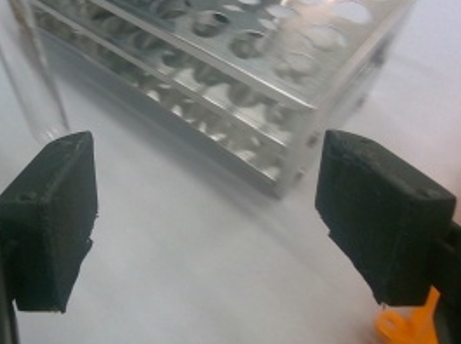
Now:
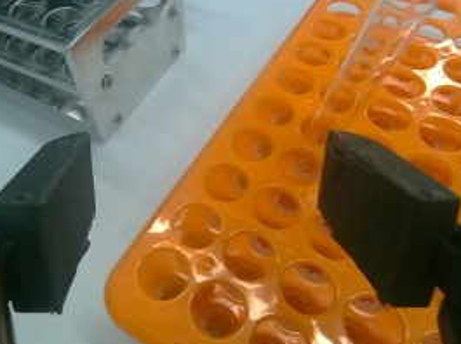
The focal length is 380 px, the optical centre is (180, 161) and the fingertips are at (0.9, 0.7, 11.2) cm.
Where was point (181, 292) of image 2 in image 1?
out of view
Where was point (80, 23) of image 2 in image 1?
[317, 75]
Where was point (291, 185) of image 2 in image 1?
out of view
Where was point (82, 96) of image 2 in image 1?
[288, 153]
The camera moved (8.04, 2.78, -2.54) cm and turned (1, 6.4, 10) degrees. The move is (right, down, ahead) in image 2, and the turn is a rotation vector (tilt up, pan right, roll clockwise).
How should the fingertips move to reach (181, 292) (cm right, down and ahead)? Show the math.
Match in image 1: out of view, so can't triangulate
Estimated depth: about 13.1 cm
Right of the camera = (x - centre x) * depth / focal length = (181 - 180) * 13.1 / 380 = 0.0 cm
Down from the camera = (y - centre y) * depth / focal length = (292 - 161) * 13.1 / 380 = 4.5 cm
Offset = (right, down, depth) - fingertips = (0.0, 4.5, 13.1) - (0.9, 0.7, 11.2) = (-0.9, 3.8, 1.9) cm
Would the fingertips close on that exact spot? no
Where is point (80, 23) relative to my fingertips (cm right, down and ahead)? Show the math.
Match in image 1: (317, 75)
Lens distortion: small
Without the rotation = (317, 75) rotated by (-1, -6.4, -10) degrees = (255, 66)
Disparity in x = 255 - 80 = 175 px
Pixels from centre = 255 - 180 = 75 px
Depth = (focal length * move right - pixels from centre * move ahead) / disparity = (380 * 8.04 - 75 * (-2.54)) / 175 = (3055.2 - (-190.5)) / 175 = 3245.7 / 175 = 18.5 cm
Right of the camera = (x - centre x) * depth / focal length = (80 - 180) * 18.5 / 380 = -4.9 cm
Down from the camera = (y - centre y) * depth / focal length = (23 - 161) * 18.5 / 380 = -6.7 cm
Offset = (right, down, depth) - fingertips = (-4.9, -6.7, 18.5) - (0.9, 0.7, 11.2) = (-5.8, -7.4, 7.3) cm
Would the fingertips close on that exact spot? no
